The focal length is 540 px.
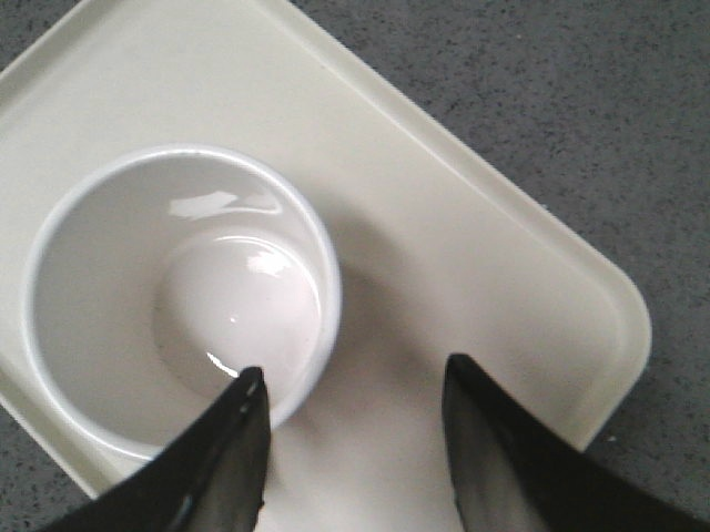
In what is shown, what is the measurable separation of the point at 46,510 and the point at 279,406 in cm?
13.8

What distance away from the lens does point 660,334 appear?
9.92 inches

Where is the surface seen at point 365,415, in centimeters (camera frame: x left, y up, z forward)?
(-0.6, -7.1, 23.9)

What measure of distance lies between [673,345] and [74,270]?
0.252m

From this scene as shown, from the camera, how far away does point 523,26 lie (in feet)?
0.928

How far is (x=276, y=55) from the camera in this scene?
0.273m

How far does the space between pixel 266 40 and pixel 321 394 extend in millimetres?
174

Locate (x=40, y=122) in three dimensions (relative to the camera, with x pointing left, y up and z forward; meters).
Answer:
(0.149, 0.063, 0.264)

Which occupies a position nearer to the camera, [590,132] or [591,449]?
[591,449]

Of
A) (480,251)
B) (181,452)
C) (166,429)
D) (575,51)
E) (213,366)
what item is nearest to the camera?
(181,452)

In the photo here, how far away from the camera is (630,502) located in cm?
6.4

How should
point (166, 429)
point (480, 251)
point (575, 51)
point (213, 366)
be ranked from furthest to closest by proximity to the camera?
1. point (575, 51)
2. point (480, 251)
3. point (213, 366)
4. point (166, 429)

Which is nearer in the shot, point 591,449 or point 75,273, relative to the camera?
point 75,273

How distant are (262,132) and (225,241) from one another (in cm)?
5.9

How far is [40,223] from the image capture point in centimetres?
25.4

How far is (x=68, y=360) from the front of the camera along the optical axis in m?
0.177

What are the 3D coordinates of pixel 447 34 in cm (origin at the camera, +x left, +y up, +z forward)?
(-4.9, 11.2, 28.1)

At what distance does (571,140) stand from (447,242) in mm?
82

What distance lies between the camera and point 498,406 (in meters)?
0.090

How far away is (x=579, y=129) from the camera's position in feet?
0.891

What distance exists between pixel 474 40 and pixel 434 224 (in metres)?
0.101

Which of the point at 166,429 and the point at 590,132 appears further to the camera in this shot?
the point at 590,132

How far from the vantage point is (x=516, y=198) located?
0.252m
